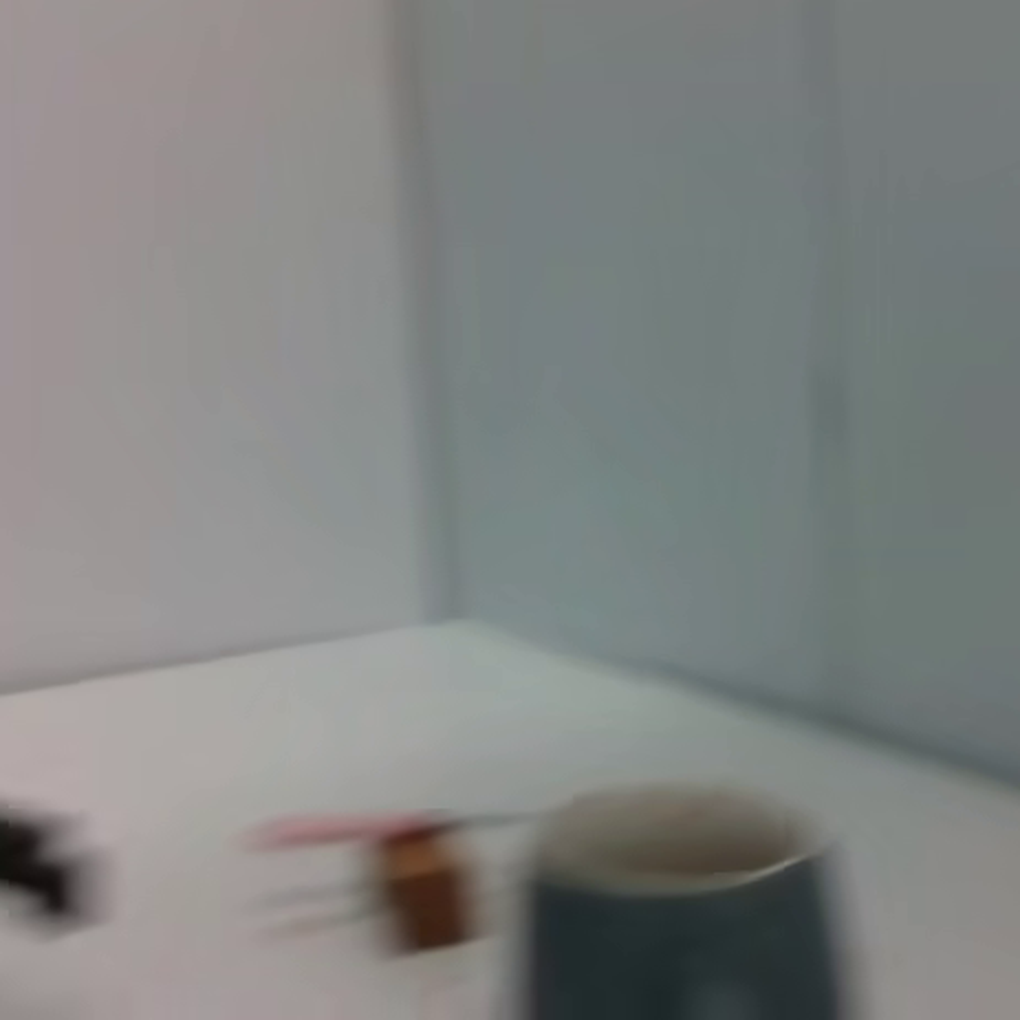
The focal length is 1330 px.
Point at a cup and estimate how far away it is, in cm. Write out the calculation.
Position in the image: (677, 921)
Edge pixels: (529, 901), (831, 901)
Apparent span = 831 − 529 = 302 px
Actual span ≈ 7.3 cm
Distance from the camera = focal length × actual span ÷ apparent span = 1330 × 7.3 ÷ 302 = 32.1 cm
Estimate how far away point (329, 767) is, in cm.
67.7
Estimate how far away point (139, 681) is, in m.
0.857
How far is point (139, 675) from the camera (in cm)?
87.9
